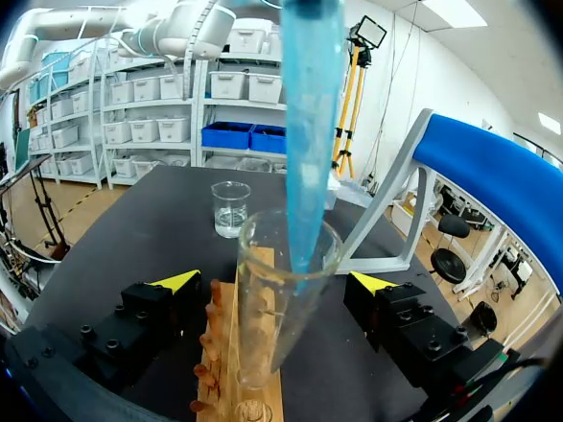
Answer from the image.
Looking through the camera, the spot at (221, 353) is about 16.0cm away.
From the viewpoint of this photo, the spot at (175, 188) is 46.8cm away.
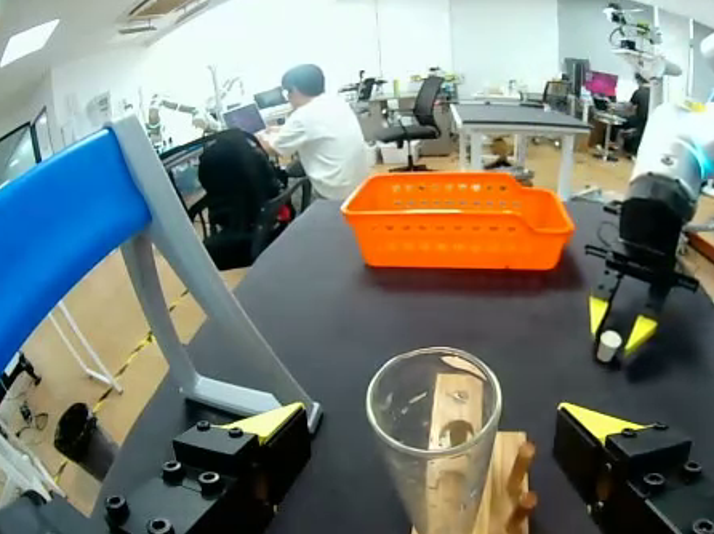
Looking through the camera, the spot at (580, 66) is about 346.3cm away.
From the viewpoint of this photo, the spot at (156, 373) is 148.0cm away.
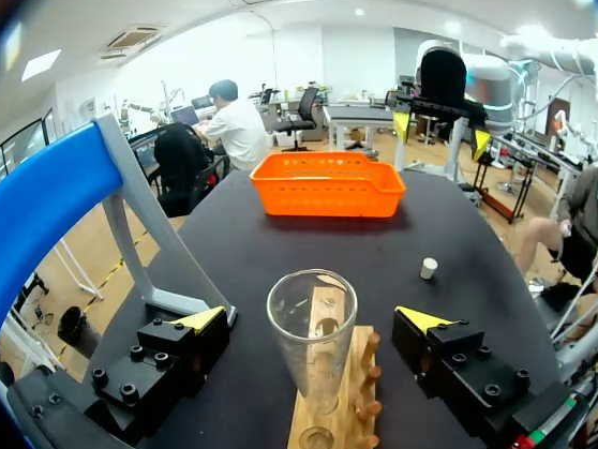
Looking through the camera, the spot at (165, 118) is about 213.2cm away.
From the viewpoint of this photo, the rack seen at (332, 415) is 15.3cm away.
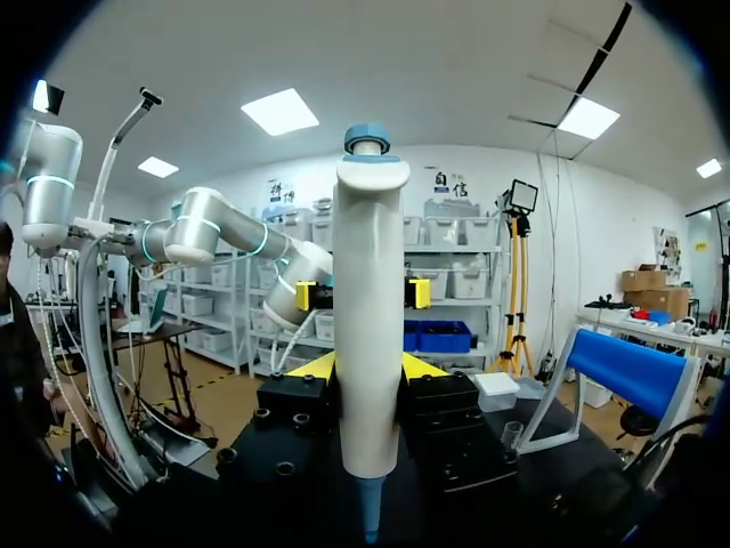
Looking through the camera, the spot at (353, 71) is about 139.9cm away.
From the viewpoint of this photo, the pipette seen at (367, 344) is 7.8cm away.
